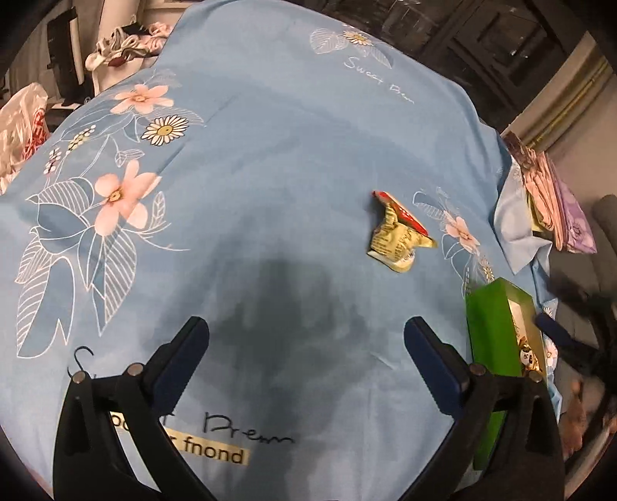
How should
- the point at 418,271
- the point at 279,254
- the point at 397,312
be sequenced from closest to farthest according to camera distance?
the point at 279,254 → the point at 397,312 → the point at 418,271

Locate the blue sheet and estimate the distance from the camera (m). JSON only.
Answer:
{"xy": [269, 173], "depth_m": 0.258}

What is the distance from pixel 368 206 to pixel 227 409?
278 millimetres

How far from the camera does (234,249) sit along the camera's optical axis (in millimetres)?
196

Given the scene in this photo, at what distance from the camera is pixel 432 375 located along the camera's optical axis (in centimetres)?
7.7

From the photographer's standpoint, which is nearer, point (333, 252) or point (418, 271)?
point (333, 252)

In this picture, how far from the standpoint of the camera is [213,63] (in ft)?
1.077

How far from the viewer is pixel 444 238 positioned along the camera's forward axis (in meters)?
0.353

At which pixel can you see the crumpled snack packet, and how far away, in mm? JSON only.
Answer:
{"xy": [398, 232], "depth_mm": 229}

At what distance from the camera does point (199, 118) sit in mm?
258

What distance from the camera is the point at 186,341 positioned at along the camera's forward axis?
0.086 metres

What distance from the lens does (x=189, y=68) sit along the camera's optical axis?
1.037 ft

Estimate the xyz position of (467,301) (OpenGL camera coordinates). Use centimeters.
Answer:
(23.2, -7.2, -28.6)

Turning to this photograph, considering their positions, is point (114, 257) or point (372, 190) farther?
point (372, 190)

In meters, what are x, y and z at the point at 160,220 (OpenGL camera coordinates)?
(-0.131, 0.028, -0.177)

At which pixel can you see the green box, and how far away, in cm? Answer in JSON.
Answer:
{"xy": [498, 332], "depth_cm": 21.9}

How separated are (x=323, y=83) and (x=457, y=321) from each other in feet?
1.575

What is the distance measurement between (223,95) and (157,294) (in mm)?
331

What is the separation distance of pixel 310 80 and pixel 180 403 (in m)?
0.522

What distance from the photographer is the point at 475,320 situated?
10.30 inches
